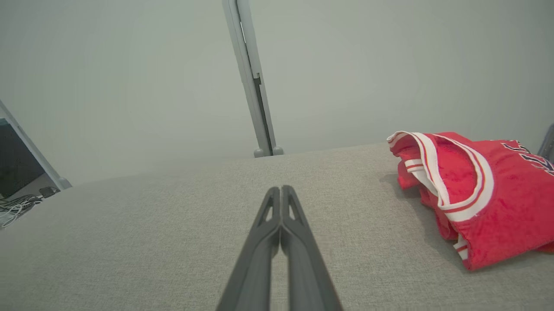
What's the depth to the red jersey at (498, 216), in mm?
200 mm
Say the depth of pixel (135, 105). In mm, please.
768 mm
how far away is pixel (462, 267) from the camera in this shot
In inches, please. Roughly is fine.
8 in
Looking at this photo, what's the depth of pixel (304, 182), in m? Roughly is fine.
0.36 m
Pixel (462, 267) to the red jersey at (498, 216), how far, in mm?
62 mm
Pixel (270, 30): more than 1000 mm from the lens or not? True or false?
False
